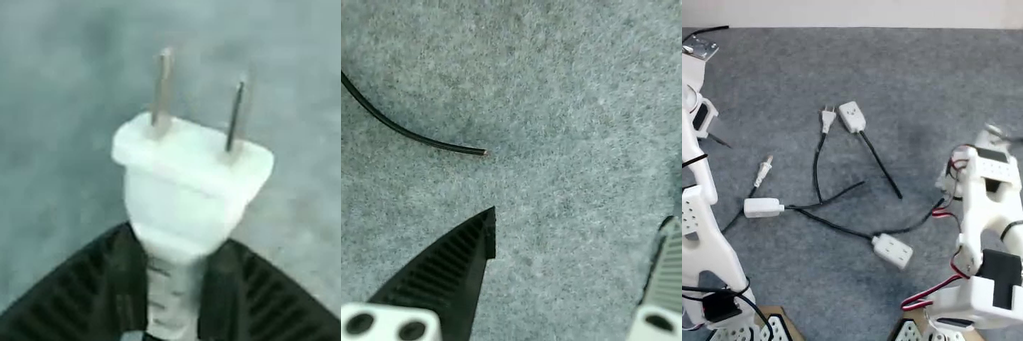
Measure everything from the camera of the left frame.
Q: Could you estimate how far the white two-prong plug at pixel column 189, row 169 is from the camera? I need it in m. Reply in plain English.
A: From the viewpoint of this photo, the white two-prong plug at pixel column 189, row 169 is 0.104 meters away.
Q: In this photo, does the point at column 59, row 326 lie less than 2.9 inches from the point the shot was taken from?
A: No
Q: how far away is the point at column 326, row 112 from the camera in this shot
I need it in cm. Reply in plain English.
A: The camera is separated from the point at column 326, row 112 by 12.5 centimeters.
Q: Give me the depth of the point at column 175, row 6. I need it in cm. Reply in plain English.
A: The point at column 175, row 6 sits 12.3 centimeters from the camera.
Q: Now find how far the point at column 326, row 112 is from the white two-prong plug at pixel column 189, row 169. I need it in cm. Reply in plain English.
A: A straight line from the white two-prong plug at pixel column 189, row 169 to the point at column 326, row 112 would be 3.6 centimeters long.
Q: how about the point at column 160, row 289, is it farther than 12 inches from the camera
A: No
